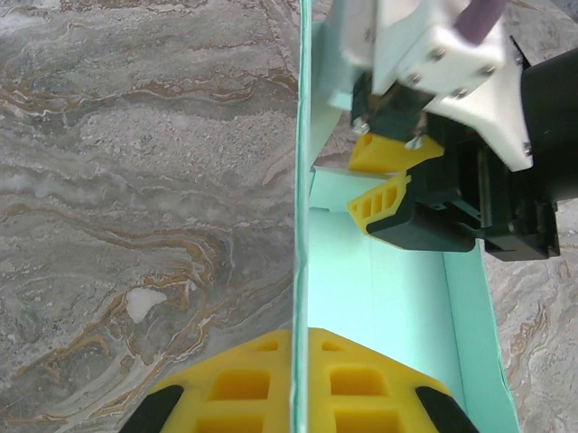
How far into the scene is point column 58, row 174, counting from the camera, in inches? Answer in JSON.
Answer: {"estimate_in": 8.6}
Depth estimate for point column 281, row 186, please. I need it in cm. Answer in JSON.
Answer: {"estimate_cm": 25.4}
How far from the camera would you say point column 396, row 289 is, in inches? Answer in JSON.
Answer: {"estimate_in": 9.1}
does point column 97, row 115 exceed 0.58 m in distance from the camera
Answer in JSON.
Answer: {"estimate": false}
